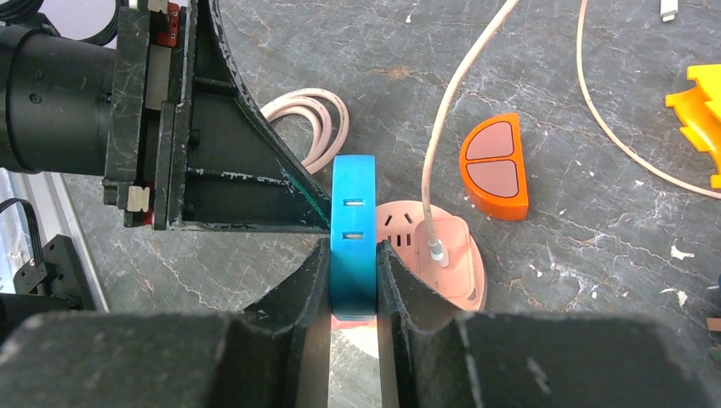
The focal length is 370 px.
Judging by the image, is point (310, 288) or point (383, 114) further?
point (383, 114)

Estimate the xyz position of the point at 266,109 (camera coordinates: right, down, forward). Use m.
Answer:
(-0.085, -0.089, 0.339)

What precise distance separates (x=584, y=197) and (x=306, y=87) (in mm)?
245

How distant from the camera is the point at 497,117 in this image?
0.24 meters

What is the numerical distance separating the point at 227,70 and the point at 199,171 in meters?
0.04

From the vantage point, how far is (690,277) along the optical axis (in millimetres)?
205

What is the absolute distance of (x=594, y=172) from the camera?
0.24 metres

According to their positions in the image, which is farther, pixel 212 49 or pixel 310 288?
pixel 212 49

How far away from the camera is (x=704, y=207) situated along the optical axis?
21.3 centimetres

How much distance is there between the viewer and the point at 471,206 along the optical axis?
25.8 centimetres

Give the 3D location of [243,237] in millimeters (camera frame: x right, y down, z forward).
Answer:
(-98, 27, 312)

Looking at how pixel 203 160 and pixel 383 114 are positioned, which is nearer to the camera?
pixel 203 160

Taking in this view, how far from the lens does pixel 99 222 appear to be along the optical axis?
376 millimetres

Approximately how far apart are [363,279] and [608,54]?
0.844 feet

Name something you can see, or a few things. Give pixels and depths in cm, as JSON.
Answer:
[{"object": "round pink plastic socket", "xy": [396, 230], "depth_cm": 23.0}, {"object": "blue flat plastic plug", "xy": [352, 195], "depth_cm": 13.8}]

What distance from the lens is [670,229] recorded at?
215 mm

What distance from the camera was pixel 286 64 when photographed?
1.181 feet
